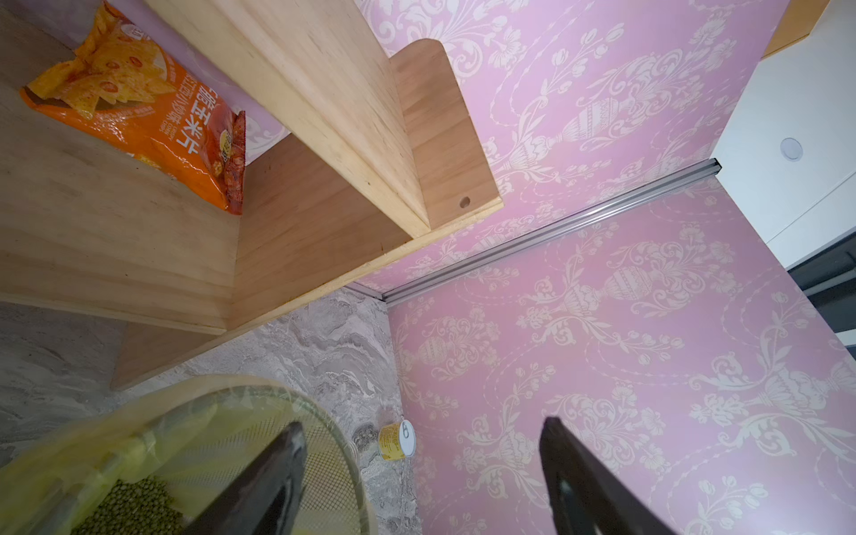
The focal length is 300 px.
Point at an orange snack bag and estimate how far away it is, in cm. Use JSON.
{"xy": [123, 93], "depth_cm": 22.9}
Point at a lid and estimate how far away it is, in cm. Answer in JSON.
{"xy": [405, 430], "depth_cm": 73.4}
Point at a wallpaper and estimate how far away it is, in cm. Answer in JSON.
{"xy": [646, 327], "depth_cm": 71.0}
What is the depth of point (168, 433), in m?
0.17
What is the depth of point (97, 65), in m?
0.23
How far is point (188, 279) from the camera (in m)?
0.26
